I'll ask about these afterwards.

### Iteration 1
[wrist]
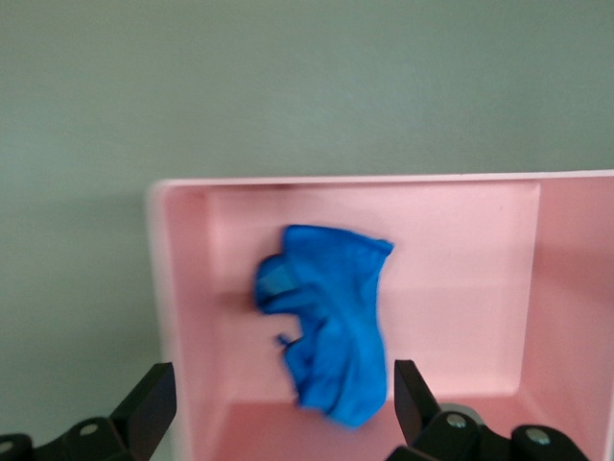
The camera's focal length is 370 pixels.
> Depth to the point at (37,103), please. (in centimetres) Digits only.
31.5
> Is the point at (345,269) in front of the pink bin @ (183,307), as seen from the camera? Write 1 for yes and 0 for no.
0
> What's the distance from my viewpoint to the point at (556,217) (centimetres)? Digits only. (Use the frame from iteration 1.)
30.9
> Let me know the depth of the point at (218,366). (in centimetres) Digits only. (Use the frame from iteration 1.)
35.3

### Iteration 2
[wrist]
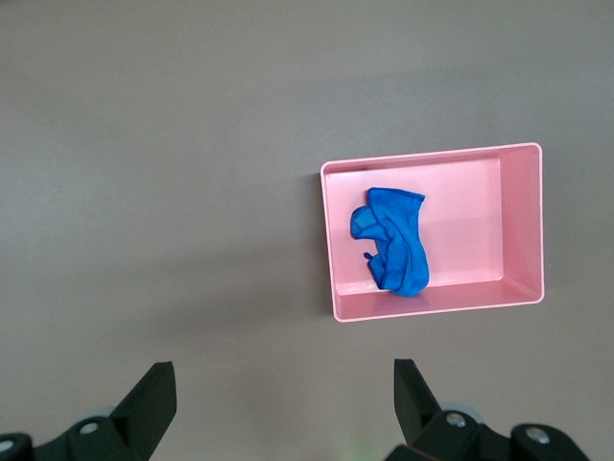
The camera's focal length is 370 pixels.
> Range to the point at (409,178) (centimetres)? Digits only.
62.8
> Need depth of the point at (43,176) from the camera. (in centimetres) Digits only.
63.1

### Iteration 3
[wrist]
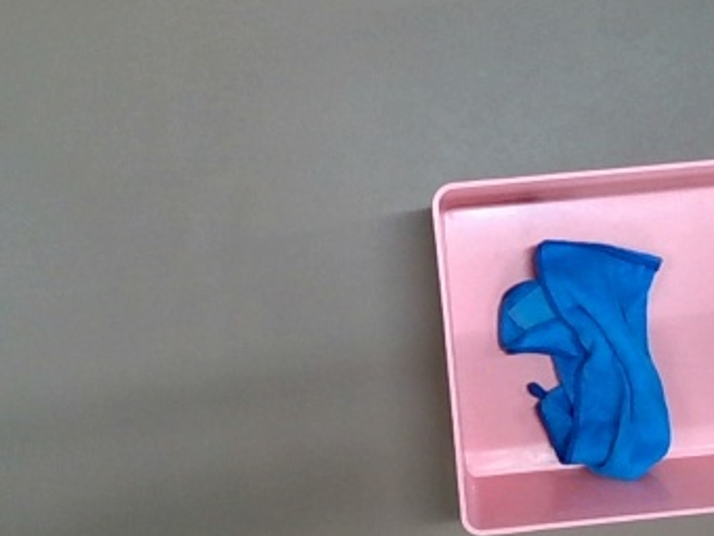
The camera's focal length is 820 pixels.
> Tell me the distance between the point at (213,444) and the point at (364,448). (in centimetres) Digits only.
12.1
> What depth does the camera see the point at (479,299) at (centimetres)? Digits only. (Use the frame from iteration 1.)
35.0
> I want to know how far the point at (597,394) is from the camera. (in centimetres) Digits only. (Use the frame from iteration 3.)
59.9
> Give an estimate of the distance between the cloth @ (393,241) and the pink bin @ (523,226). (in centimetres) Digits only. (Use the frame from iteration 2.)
20.2
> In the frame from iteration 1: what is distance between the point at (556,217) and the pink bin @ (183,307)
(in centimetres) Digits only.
31.0
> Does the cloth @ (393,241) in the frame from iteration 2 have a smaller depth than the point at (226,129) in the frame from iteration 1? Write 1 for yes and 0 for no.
0
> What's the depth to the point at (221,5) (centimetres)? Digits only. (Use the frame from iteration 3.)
63.5
